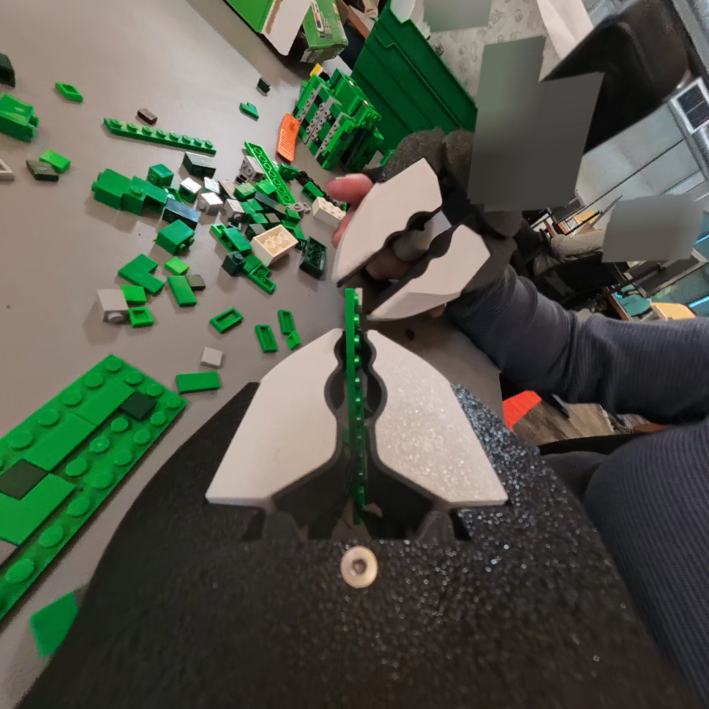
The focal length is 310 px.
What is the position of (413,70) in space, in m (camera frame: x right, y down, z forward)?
(0.078, -0.375, 0.401)

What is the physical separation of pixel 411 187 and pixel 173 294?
12.9 cm

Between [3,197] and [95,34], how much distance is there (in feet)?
0.56

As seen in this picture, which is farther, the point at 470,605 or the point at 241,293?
the point at 241,293

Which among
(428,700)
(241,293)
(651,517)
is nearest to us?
(428,700)

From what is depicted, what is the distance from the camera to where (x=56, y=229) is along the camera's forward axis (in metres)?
0.13

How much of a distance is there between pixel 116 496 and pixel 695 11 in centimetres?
616.0

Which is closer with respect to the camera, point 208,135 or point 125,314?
point 125,314

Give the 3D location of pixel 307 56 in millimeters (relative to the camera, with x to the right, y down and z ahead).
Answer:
(-62, -397, 406)

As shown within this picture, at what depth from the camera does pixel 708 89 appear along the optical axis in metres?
3.84

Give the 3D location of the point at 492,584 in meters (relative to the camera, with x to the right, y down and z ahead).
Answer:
(0.022, 0.036, 0.048)

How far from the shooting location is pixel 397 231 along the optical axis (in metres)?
0.15

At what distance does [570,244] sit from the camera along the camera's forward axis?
216.1 centimetres

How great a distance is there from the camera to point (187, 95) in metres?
0.23

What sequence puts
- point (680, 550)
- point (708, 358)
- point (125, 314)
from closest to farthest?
1. point (125, 314)
2. point (680, 550)
3. point (708, 358)

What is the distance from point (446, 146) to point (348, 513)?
0.20 meters

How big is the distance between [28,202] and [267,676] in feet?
0.59

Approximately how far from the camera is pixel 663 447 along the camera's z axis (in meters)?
0.26

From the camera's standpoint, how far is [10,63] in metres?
0.14

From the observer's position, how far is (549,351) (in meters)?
0.33

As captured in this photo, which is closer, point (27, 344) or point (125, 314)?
point (27, 344)

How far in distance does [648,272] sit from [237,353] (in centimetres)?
261.9

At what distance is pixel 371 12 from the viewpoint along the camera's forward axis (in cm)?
159.9
